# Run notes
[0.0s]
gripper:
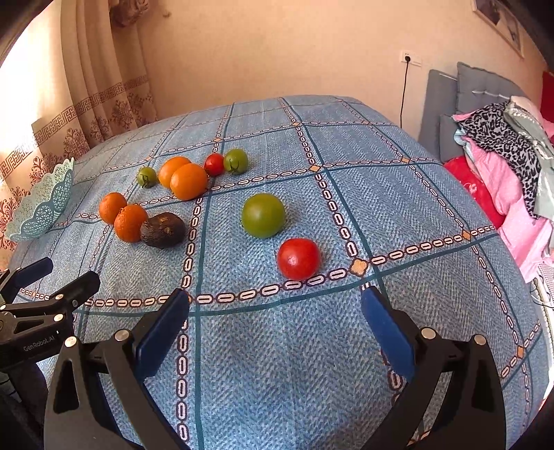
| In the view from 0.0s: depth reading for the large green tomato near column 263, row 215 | 15.2 cm |
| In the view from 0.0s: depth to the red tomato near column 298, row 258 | 12.9 cm |
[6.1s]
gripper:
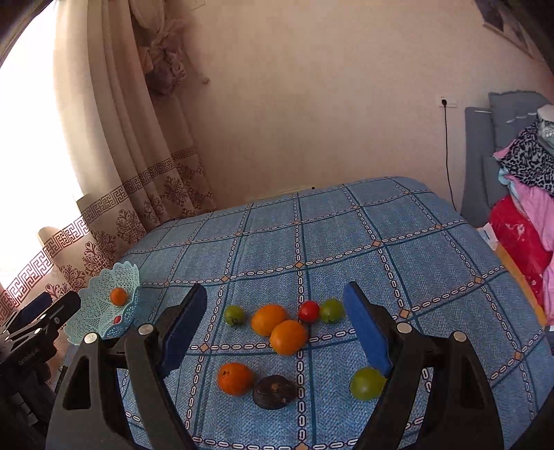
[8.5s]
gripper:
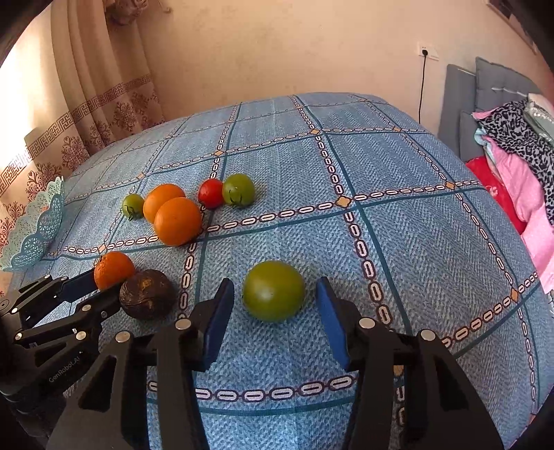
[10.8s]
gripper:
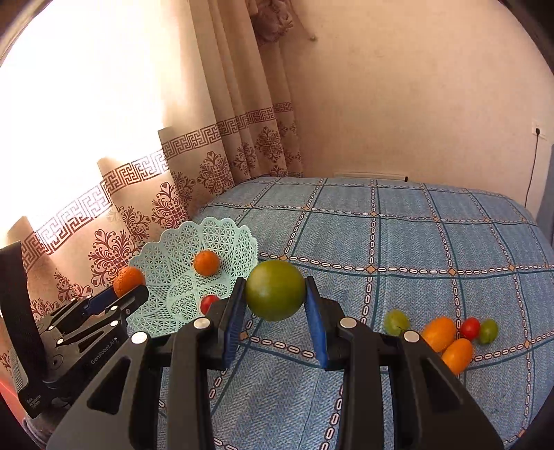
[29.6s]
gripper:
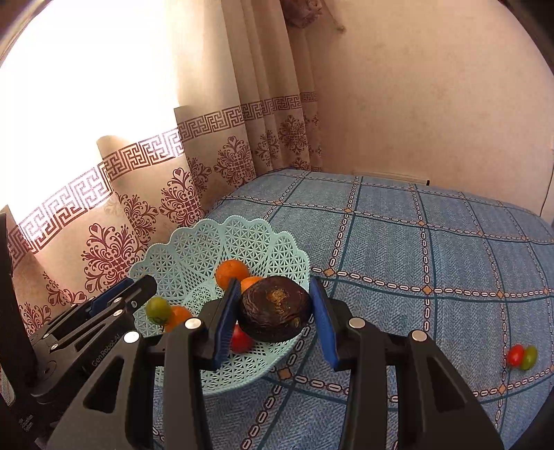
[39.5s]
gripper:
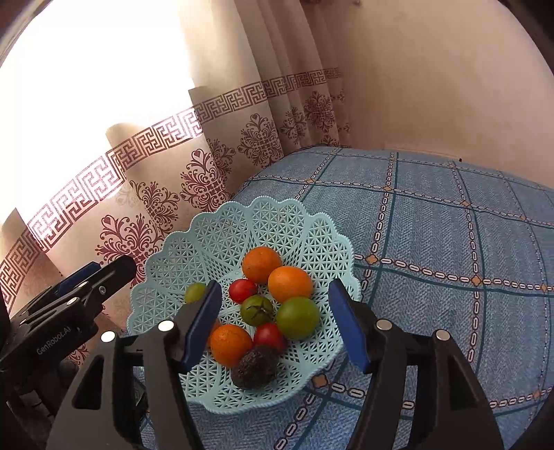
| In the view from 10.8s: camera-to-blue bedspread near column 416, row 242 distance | 27.3 cm |
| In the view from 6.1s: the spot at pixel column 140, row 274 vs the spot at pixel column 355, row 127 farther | the spot at pixel column 355, row 127 |
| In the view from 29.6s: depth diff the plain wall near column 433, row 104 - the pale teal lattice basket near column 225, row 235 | 35.5 cm |
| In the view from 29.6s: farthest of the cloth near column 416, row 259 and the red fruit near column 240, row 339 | the cloth |
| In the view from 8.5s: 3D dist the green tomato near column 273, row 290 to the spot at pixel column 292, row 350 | 3.8 cm |
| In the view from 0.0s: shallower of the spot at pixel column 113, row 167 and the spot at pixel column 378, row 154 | the spot at pixel column 378, row 154 |
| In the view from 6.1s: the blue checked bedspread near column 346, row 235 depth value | 34.7 cm |
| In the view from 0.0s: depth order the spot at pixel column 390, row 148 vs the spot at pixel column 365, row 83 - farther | the spot at pixel column 365, row 83 |
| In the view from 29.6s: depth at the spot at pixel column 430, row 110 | 65.5 cm |
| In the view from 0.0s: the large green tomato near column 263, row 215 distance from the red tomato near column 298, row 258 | 4.2 cm |
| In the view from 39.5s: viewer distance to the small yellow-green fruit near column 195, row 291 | 19.8 cm |
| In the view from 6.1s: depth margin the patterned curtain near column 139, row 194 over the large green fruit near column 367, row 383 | 49.6 cm |
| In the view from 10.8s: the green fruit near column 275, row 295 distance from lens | 9.9 cm |
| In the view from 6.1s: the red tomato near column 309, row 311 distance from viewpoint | 23.0 cm |
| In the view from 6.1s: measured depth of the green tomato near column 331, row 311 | 21.7 cm |
